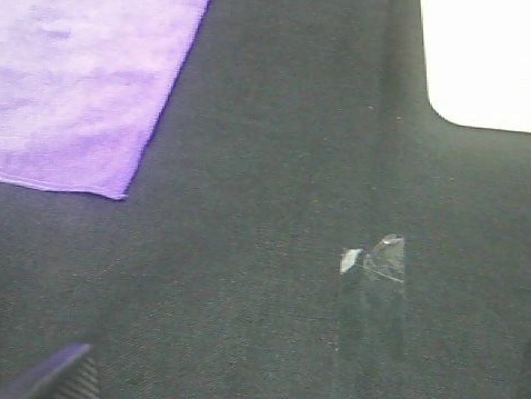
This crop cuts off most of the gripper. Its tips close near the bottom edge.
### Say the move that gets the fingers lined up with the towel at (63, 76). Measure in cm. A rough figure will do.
left 20 centimeters, up 3 centimeters

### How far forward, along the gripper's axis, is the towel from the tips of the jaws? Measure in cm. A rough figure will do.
39 centimeters

